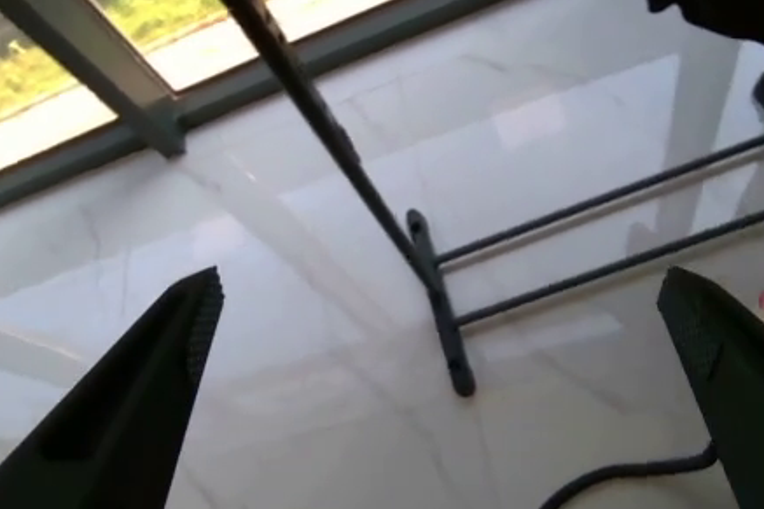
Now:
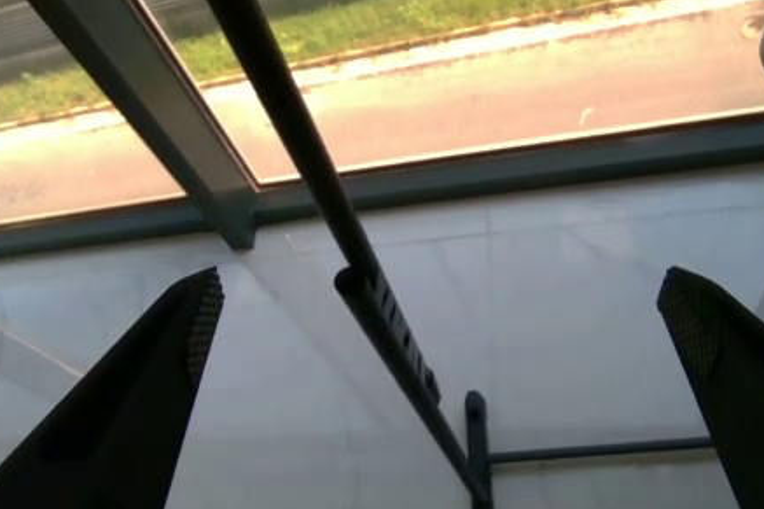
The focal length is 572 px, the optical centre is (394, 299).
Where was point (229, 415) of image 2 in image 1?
hidden
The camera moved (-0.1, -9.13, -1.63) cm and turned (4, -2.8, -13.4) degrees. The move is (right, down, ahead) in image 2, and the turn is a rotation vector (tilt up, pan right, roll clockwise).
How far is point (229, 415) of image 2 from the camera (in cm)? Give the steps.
In image 1: hidden, so can't triangulate
Estimated depth ≈ 106.6 cm
